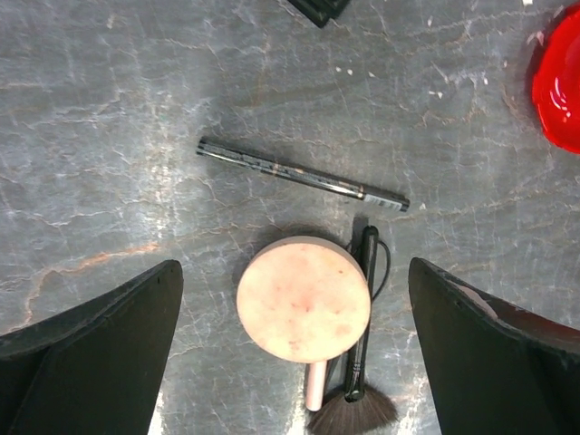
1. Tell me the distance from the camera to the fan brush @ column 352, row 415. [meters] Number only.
0.315
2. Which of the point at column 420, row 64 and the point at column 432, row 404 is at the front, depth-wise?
point at column 420, row 64
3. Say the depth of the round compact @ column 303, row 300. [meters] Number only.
0.258
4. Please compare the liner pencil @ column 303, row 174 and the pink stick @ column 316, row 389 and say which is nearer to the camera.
liner pencil
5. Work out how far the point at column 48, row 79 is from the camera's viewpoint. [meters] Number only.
0.218
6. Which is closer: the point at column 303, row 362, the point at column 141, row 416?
point at column 141, row 416
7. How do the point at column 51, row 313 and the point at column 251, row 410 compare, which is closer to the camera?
point at column 51, row 313
